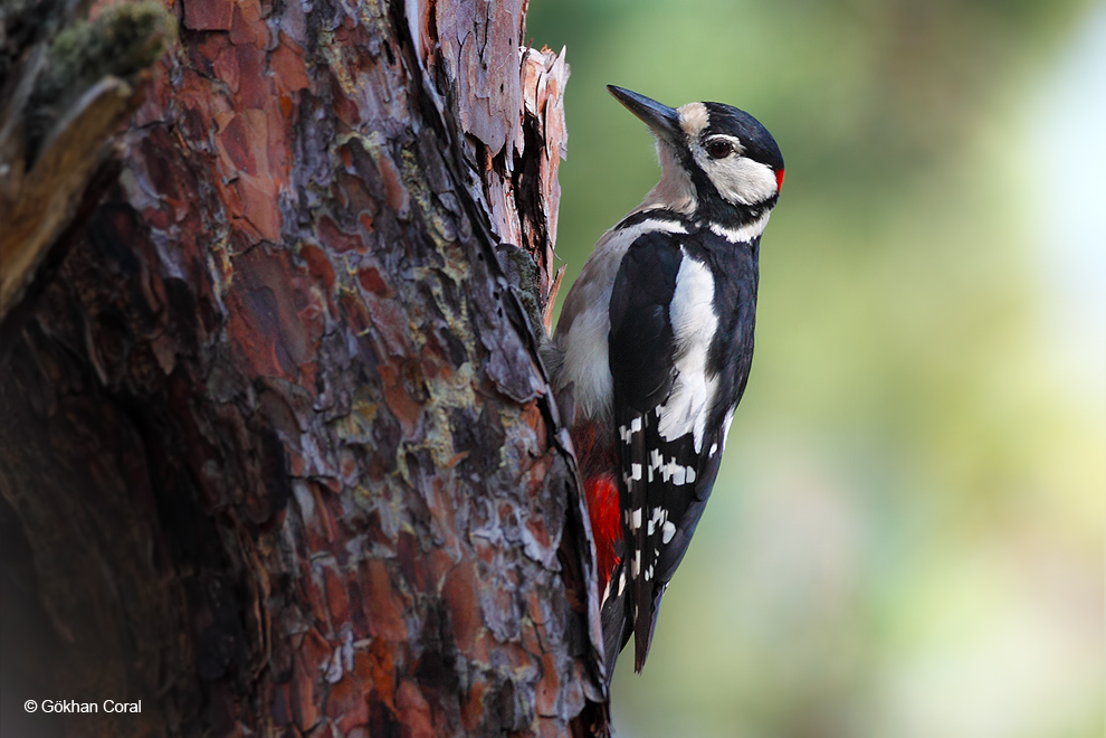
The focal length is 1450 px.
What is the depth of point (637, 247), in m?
0.506
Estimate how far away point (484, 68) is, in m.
0.454
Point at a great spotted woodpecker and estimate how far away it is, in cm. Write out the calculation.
Position in the image: (664, 350)
Edges: (610, 672), (708, 104)
Size in pixels = sqrt((708 - 610)^2 + (672 - 104)^2) = 576 px
Real size ≈ 20.0 cm
Distance from the camera = focal length * real size / size in pixels = 1450 * 20.0 / 576 = 50.3 cm
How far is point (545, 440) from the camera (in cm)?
37.6
